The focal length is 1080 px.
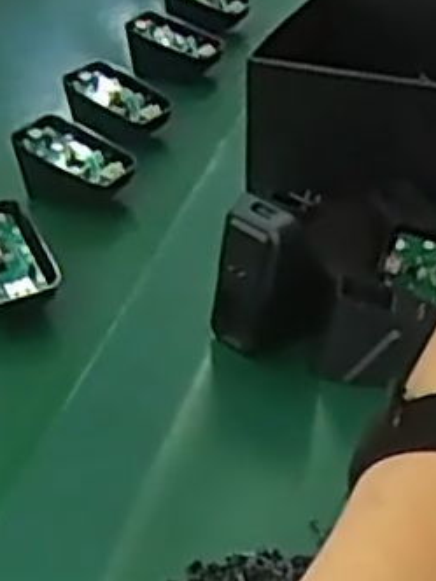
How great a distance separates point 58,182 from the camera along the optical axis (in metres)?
0.645

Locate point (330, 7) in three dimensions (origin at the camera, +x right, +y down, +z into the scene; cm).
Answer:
(6.6, -16.3, 65.5)

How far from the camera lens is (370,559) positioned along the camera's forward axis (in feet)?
0.920

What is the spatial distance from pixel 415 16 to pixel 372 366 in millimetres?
287

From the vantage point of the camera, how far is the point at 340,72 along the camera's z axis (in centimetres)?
57.5

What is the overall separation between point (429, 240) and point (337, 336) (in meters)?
0.071

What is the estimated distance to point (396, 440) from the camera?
0.304m

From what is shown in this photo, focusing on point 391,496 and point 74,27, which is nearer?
point 391,496

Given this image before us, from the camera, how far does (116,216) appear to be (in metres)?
0.653

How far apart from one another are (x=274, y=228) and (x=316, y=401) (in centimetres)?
7.9

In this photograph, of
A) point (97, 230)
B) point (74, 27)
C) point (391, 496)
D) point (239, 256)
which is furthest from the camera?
point (74, 27)

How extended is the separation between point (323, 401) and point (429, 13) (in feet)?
1.034

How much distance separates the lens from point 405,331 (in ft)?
1.578

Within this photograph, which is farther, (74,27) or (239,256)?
(74,27)

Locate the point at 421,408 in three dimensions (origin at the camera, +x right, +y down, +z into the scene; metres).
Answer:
(0.059, 0.034, 0.309)

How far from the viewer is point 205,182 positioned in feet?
2.132

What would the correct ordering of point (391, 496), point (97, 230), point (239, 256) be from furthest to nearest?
point (97, 230) > point (239, 256) > point (391, 496)

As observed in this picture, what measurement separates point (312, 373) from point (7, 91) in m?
0.546

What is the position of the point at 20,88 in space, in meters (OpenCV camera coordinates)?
(-0.167, -0.169, 0.954)

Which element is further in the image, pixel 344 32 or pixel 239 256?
pixel 344 32

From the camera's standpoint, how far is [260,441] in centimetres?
47.3

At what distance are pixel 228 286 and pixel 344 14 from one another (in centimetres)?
23.8

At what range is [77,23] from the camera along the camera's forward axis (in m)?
1.037
